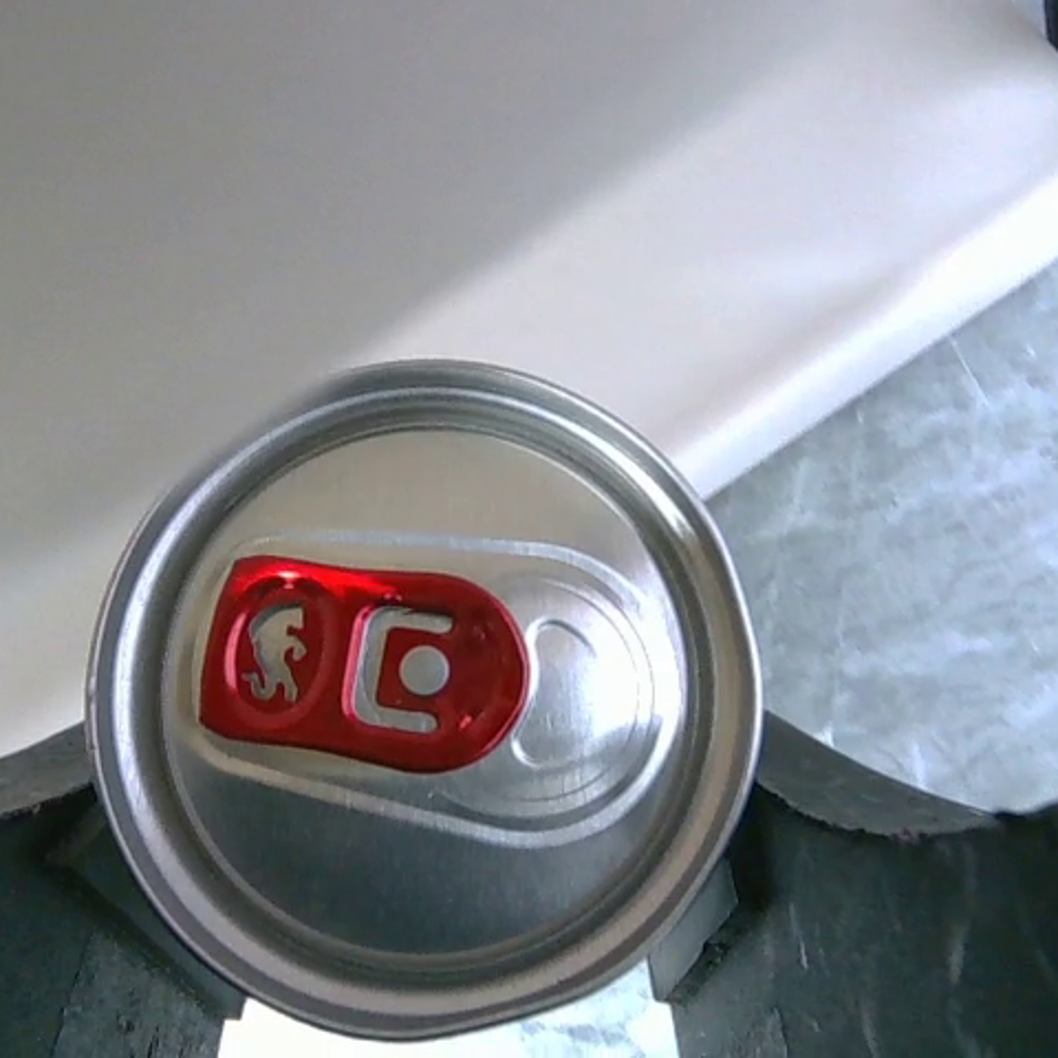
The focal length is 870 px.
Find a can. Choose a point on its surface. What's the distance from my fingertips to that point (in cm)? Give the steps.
Where the fingertips would meet: pixel (455, 632), depth ~ 14.9 cm
Can: pixel (422, 677), depth ~ 7.3 cm
Forward = object depth - fingertip depth = 7.3 - 14.9 = -7.6 cm
Right of the fingertips ~ 0.0 cm
Down from the fingertips ~ -0.6 cm
Straight-line distance = sqrt(forward**2 + right**2 + down**2) = sqrt((-7.6)**2 + 0.0**2 + (-0.6)**2) = 7.6 cm
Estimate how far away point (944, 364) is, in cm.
22.9
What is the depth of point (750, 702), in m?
0.074
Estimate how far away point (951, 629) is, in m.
0.219
